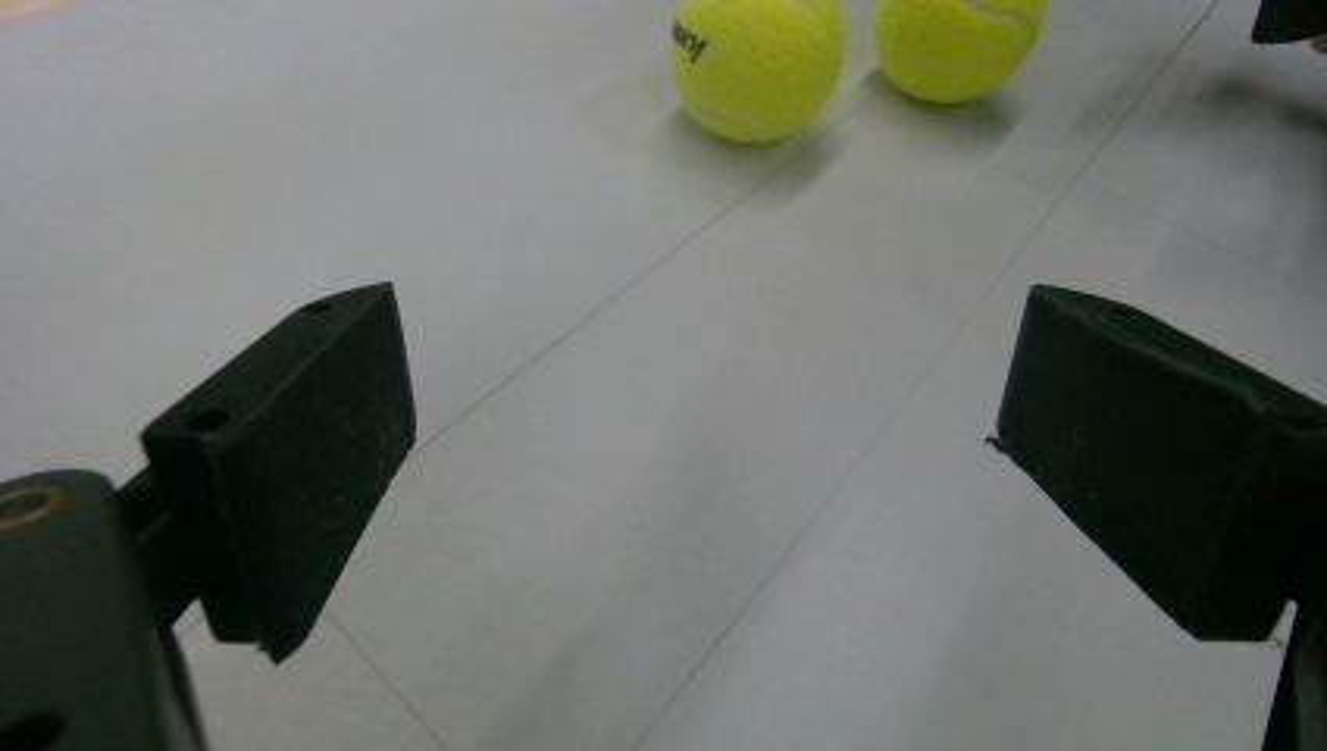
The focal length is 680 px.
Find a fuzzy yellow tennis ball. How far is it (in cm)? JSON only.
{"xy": [758, 48], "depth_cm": 23.1}
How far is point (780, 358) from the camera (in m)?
0.21
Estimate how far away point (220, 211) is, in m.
0.23
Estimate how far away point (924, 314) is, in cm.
22.9
